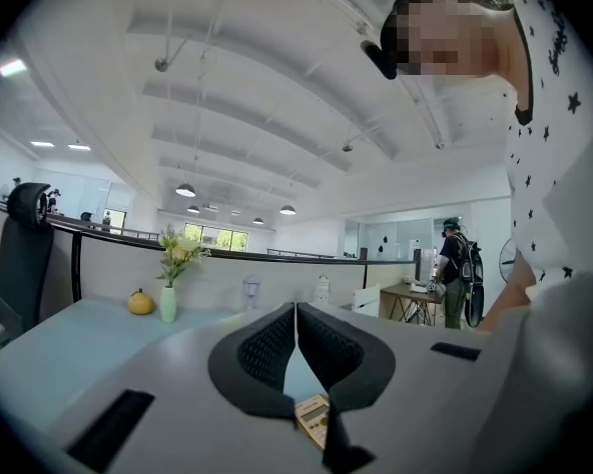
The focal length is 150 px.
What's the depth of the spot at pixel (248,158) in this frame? 4.04 m
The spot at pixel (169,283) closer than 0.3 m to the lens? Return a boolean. false
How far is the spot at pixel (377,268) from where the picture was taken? 1.29 m
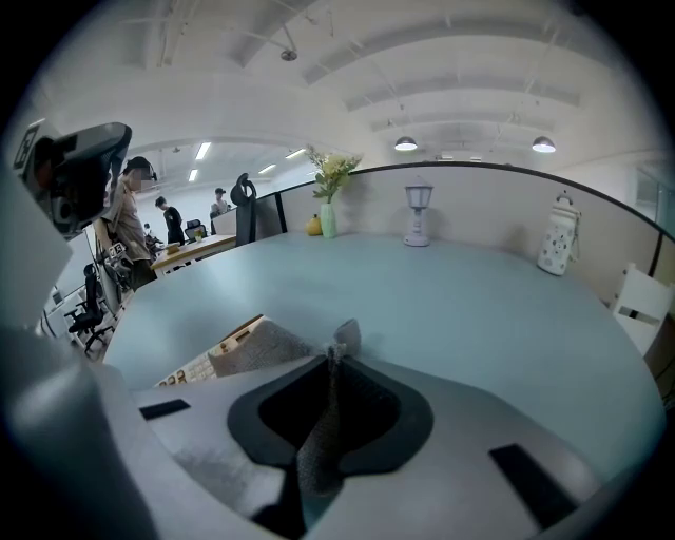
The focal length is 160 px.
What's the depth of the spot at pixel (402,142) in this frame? 2.75 m
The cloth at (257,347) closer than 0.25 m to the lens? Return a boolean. true
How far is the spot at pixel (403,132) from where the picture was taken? 3.88 m
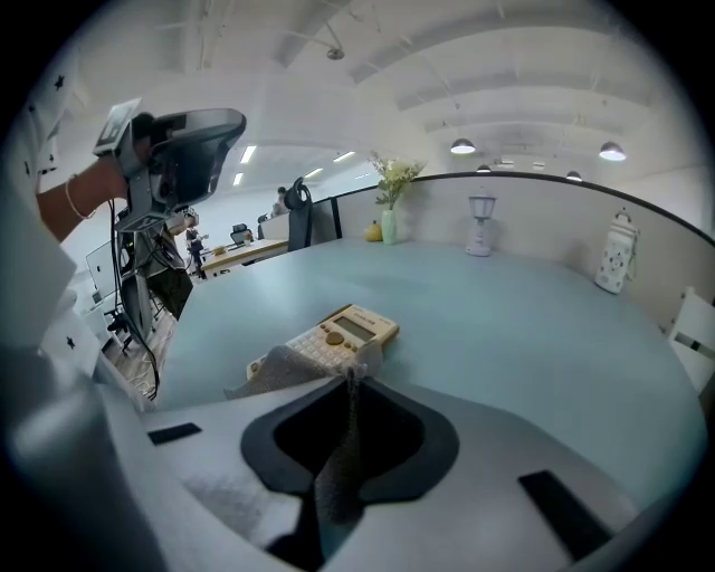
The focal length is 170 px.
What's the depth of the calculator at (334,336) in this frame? 0.16 m
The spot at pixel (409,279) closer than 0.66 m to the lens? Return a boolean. true
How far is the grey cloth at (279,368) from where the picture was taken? 0.13 m
